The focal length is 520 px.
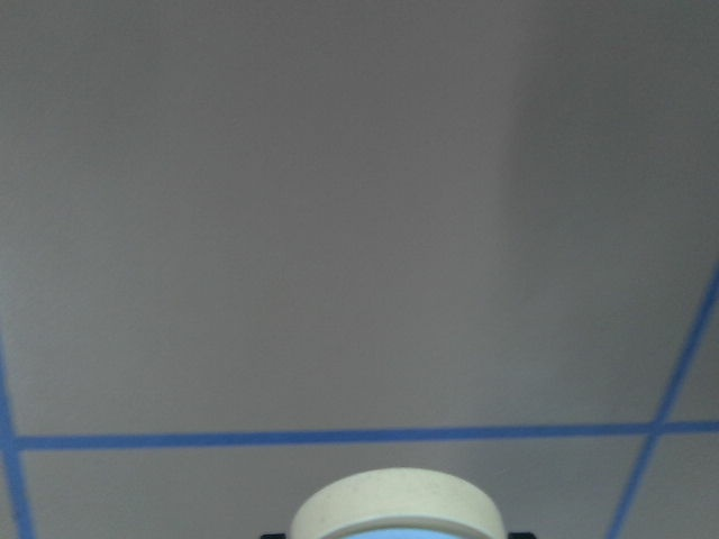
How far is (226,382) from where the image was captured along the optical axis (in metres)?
0.304

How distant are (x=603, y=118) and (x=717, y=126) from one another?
68mm

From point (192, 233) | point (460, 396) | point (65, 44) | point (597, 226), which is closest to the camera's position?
point (65, 44)

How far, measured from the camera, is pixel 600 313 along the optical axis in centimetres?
32.1

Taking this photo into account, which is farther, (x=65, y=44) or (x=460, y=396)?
(x=460, y=396)

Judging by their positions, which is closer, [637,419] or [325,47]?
[325,47]

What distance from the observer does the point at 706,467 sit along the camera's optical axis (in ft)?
1.301

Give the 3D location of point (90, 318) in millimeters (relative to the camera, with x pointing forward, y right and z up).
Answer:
(275, -142, -25)

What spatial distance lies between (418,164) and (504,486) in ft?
0.811

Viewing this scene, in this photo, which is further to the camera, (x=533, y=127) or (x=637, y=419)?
(x=637, y=419)

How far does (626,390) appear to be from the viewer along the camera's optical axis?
351 mm

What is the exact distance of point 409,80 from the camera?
0.810ft

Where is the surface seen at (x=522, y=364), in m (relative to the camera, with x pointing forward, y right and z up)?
(0.329, 0.103, -0.058)

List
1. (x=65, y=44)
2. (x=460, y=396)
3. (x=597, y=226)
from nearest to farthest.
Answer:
(x=65, y=44)
(x=597, y=226)
(x=460, y=396)

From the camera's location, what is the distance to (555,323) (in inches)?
12.56

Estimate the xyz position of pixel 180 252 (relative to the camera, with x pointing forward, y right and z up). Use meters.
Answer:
(0.267, -0.092, 0.010)

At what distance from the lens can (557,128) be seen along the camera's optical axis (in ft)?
0.876

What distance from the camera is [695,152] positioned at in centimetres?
28.4

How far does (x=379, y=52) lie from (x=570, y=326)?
0.198 m

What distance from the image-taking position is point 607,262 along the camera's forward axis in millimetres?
305

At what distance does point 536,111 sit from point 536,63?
0.075 ft

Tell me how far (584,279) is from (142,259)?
0.812ft

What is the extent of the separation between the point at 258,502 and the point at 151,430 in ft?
0.295
